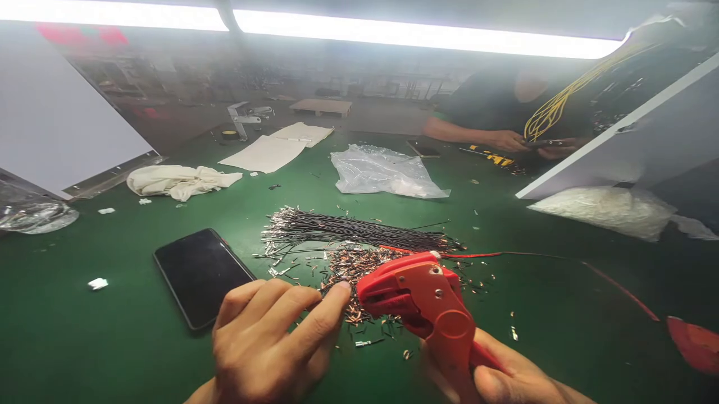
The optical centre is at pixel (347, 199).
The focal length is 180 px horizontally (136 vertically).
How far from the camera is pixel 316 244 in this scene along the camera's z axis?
0.986 feet

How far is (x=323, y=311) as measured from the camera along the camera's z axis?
0.11 m

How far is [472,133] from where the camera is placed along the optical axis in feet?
2.03

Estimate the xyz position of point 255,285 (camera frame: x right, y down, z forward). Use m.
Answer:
(-0.068, 0.084, 0.131)

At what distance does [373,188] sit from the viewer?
0.41 m

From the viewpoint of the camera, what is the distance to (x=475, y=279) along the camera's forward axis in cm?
26.6

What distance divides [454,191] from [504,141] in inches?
13.59

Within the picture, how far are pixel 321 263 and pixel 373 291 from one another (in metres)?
0.17

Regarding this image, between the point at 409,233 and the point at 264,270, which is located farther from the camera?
the point at 409,233

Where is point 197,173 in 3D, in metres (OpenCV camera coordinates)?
(-0.322, -0.076, 0.383)

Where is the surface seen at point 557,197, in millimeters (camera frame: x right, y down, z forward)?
(470, -8, 395)

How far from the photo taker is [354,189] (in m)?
0.40

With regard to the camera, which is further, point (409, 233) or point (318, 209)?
point (318, 209)

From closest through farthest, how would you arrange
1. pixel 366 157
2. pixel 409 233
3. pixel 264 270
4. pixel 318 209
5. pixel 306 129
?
pixel 264 270, pixel 409 233, pixel 318 209, pixel 366 157, pixel 306 129

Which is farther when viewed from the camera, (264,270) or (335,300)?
(264,270)

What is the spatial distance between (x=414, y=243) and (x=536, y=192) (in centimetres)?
36.9

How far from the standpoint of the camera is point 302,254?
0.928ft

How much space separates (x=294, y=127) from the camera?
2.333 feet

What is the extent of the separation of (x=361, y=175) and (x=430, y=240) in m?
0.24

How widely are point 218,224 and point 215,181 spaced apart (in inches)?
5.64

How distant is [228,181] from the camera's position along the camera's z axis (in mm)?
416

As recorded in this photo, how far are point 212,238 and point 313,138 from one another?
1.785 ft

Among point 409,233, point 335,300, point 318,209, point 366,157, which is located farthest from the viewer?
point 366,157
